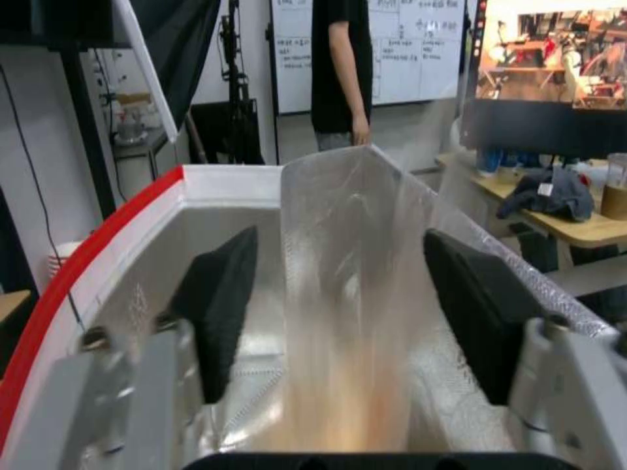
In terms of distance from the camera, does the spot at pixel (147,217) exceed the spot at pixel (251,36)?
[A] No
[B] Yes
A

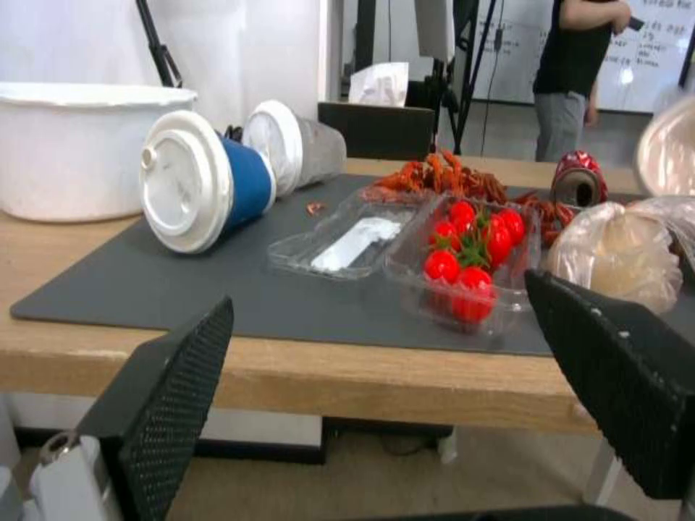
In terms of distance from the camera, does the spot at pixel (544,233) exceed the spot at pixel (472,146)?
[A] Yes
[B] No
B

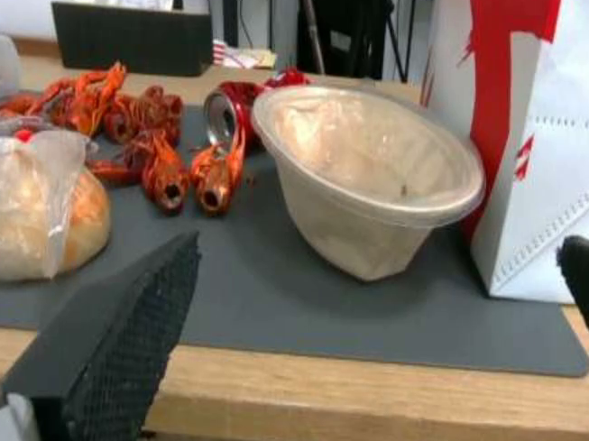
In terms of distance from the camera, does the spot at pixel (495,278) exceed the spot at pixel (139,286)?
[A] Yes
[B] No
A

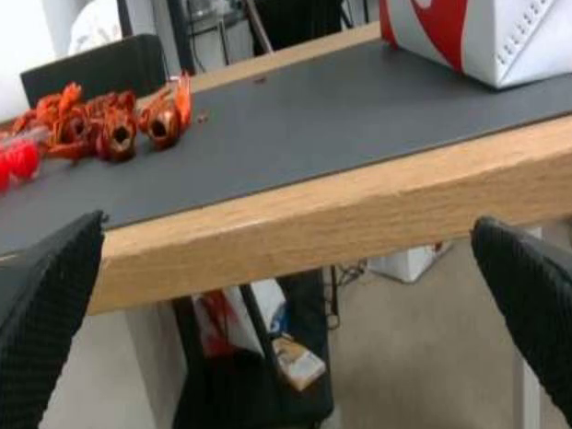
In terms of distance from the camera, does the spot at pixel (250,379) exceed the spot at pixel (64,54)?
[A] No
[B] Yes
B

